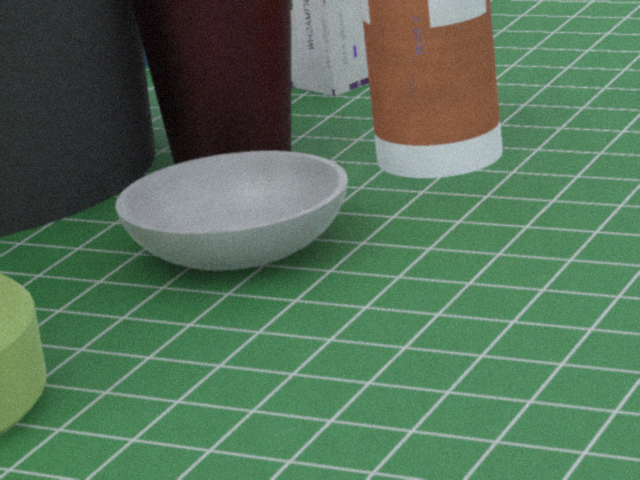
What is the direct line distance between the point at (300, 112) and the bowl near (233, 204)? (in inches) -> roughly 5.9 in
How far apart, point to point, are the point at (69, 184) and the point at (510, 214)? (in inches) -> roughly 7.8 in
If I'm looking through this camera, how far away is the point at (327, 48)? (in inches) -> roughly 40.2 in
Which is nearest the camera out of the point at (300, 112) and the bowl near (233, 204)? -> the bowl near (233, 204)
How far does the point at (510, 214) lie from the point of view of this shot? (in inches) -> roughly 33.5 in
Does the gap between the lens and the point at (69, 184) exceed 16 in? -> yes
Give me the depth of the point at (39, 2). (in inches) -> roughly 34.3 in
